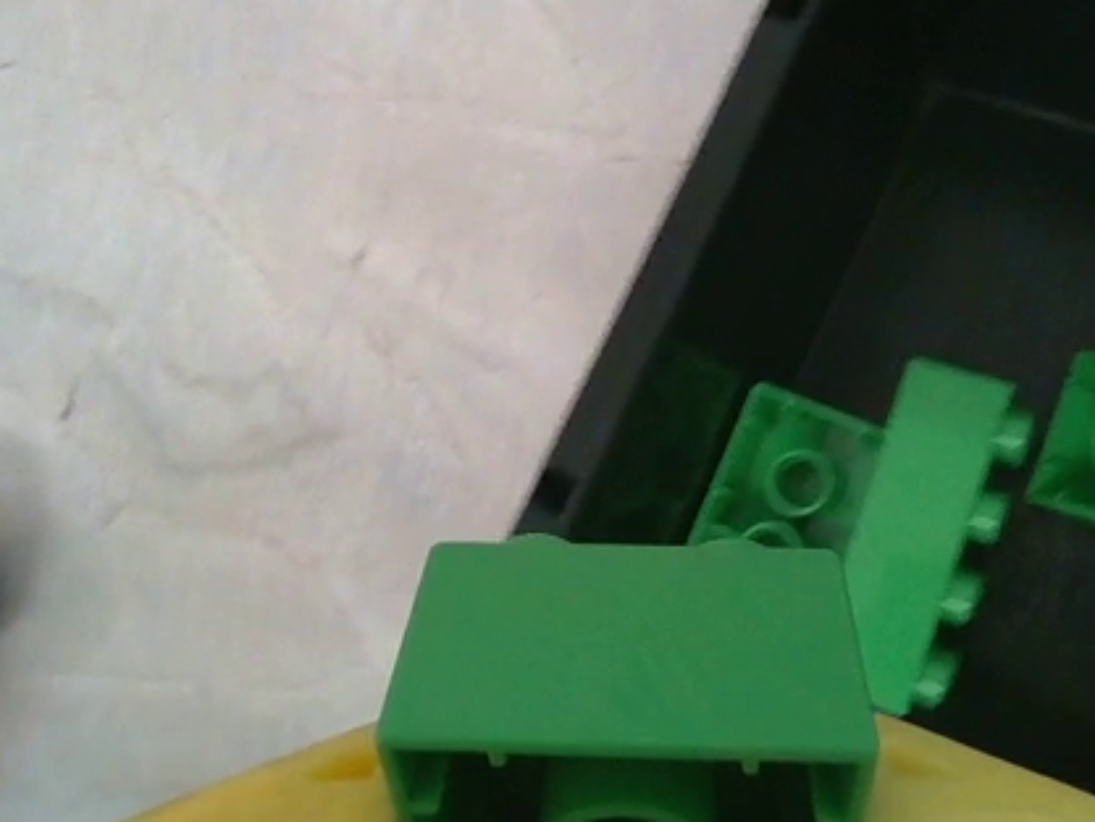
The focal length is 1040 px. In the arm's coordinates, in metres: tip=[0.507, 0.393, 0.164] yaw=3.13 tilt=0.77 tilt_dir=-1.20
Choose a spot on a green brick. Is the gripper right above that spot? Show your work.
Green brick: at (631, 744)
Spot straight below the gripper: (626, 770)
Offset right in the image ≈ 0.011 m
Offset up in the image ≈ 0.005 m
Image right, in the arm's axes = (cos(yaw), sin(yaw)) = (cos(3.13), sin(3.13)) = (-1.000, 0.012)
Image up, in the arm's axes = (-sin(yaw), cos(yaw)) = (-0.012, -1.000)
Move = offset right × image right + offset up × image up = 0.011 × (-1.000, 0.012) + 0.005 × (-0.012, -1.000) = (-0.011, -0.005) m
Target = tip + move = (0.507, 0.393) + (-0.011, -0.005) = (0.496, 0.388) m
Length of the move = √((-0.011)² + (-0.005)²) = 0.012 m
Lined up (within 0.02 m)? 0.012 < 0.02, so yes
